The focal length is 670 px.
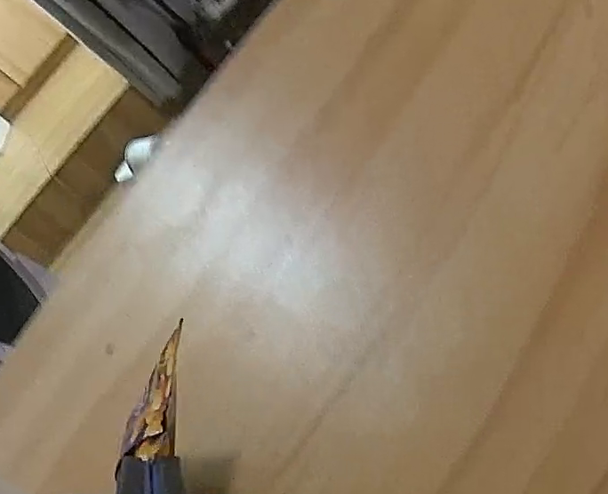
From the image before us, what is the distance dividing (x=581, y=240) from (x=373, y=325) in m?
0.072

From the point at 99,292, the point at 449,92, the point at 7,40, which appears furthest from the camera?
the point at 7,40

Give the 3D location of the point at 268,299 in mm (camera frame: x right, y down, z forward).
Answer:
(-13, 20, 254)

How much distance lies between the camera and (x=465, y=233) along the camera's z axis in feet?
0.685

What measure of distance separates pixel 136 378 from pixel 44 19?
3.370 metres

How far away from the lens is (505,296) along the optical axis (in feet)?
0.602

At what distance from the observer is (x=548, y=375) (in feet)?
0.521

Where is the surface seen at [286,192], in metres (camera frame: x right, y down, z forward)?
(-0.007, -0.024, 0.293)

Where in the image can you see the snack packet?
(161, 394)

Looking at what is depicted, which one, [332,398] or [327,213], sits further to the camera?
[327,213]

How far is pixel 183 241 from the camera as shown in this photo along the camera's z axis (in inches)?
12.94

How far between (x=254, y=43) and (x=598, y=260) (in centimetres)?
31.5

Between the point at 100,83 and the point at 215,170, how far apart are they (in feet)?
7.074

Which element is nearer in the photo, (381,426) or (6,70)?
(381,426)

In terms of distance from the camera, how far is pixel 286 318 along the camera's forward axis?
24.1 cm

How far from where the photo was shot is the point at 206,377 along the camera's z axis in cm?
24.9

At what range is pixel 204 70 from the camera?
2.056 metres

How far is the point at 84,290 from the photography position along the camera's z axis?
375 mm
